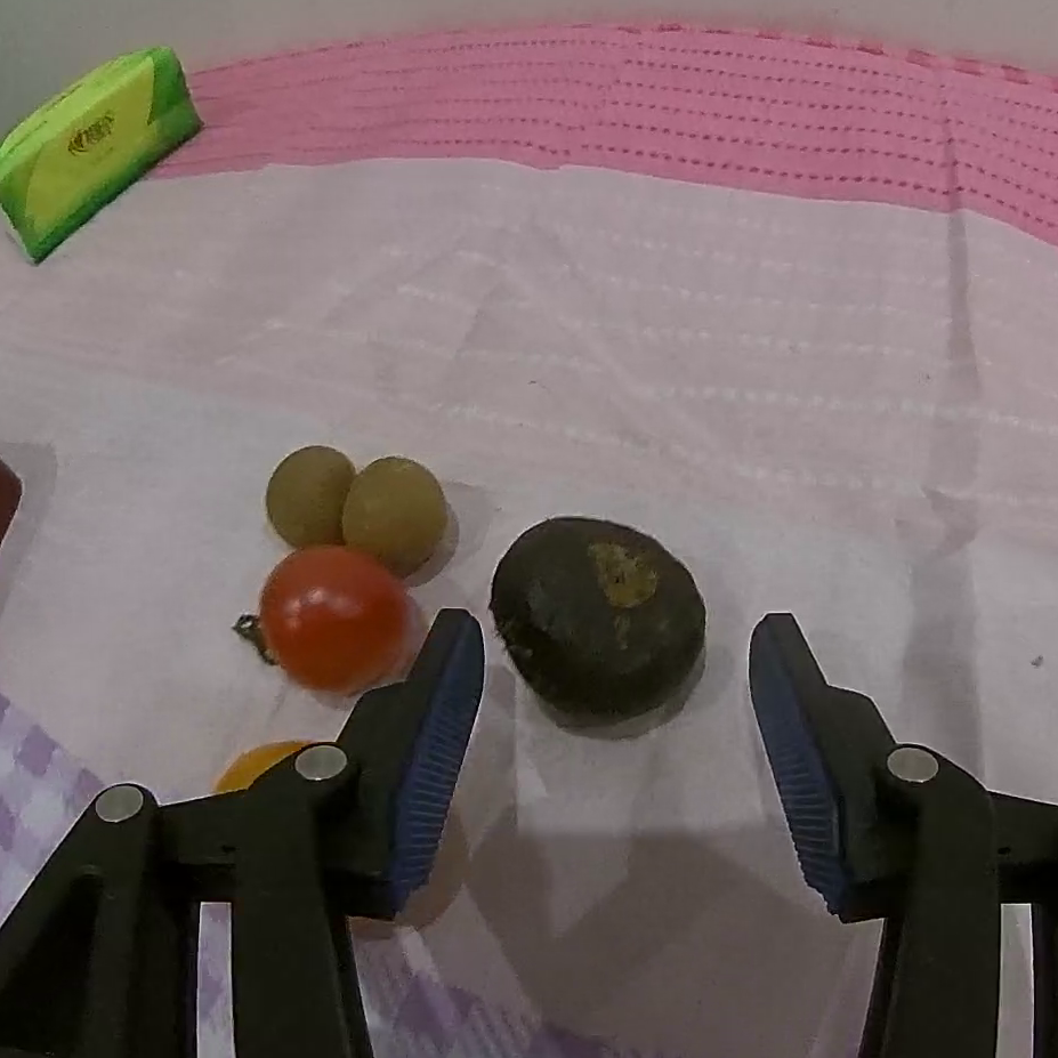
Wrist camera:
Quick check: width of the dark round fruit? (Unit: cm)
4.0 cm
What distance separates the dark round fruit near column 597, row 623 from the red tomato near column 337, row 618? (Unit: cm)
5.1 cm
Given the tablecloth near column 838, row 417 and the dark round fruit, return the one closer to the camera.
The dark round fruit
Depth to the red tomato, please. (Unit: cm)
12.5 cm
